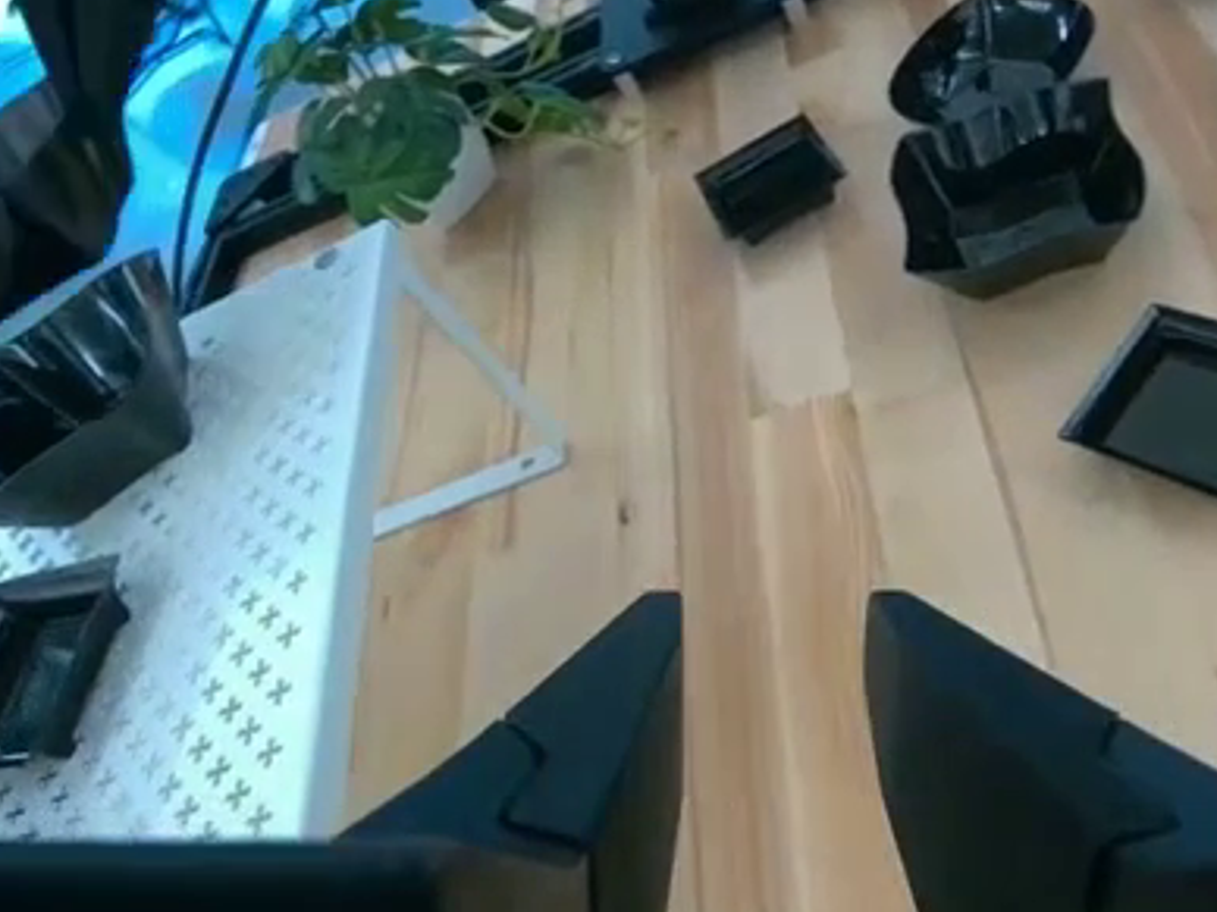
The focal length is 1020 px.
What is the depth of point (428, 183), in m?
0.518
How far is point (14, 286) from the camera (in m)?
0.293
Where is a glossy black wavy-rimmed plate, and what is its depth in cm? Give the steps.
Location: (1005, 45)
Endpoints: (890, 83), (1090, 8)
Size in the image = sqrt((1090 - 890)^2 + (83 - 8)^2) = 214 px
Actual size ≈ 8.9 cm
Distance from the camera = focal length * actual size / size in the image = 1020 * 8.9 / 214 = 42.4 cm
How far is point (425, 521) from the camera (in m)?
0.471
